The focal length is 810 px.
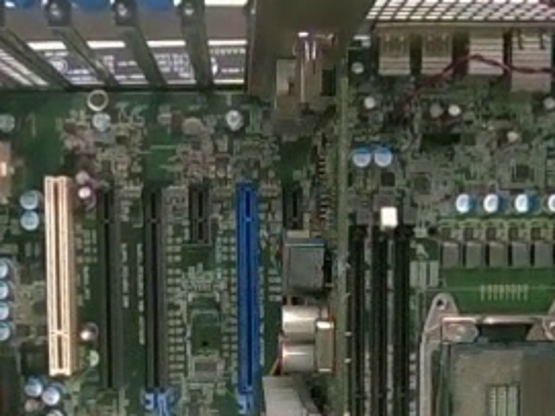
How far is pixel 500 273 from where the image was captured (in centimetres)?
36.4

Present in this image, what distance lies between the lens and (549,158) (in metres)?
0.367

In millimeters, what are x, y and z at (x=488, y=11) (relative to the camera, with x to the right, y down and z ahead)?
(80, -74, 318)

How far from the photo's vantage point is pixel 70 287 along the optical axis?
347 millimetres

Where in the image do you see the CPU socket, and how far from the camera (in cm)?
(500,400), 36.1 cm

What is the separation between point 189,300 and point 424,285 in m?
0.106

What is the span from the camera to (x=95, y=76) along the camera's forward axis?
1.092ft

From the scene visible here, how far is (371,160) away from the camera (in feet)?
1.186

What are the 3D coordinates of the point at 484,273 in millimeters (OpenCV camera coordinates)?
(93, 30, 363)

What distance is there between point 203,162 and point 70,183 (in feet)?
0.192

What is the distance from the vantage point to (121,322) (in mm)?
354

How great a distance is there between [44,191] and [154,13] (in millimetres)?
133

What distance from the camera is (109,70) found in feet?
1.064

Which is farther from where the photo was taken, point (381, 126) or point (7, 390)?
point (381, 126)

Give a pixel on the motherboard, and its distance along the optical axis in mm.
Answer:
(138, 400), 353 mm

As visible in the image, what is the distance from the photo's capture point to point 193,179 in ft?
1.179

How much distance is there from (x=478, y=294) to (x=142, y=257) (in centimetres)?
15.1

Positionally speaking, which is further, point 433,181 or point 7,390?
point 433,181
